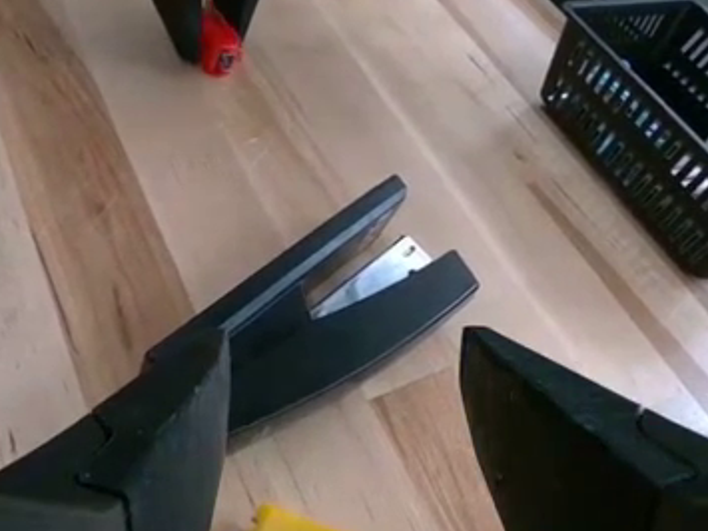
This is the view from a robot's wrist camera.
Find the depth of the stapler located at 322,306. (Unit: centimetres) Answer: 21.4 cm
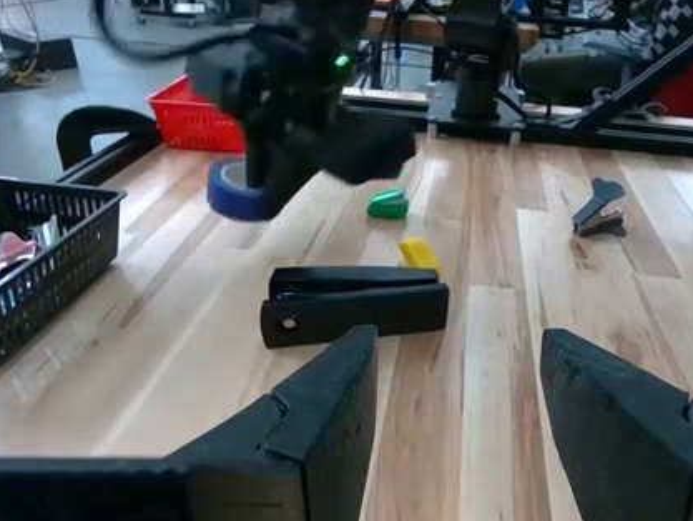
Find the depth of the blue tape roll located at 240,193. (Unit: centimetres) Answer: 41.8 cm
